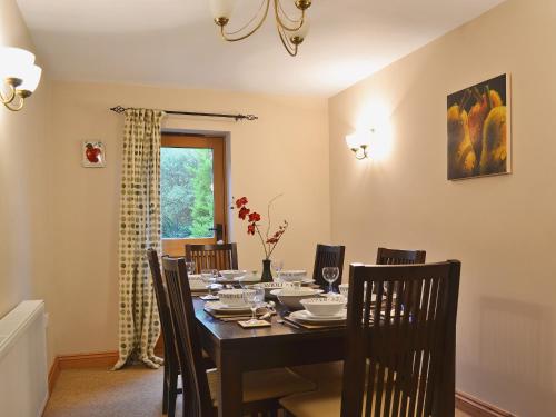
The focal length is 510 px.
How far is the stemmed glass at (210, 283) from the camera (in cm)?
301.4
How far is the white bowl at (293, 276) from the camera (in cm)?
285.2
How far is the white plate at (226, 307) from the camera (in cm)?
217.6
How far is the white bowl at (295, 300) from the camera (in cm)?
234.2
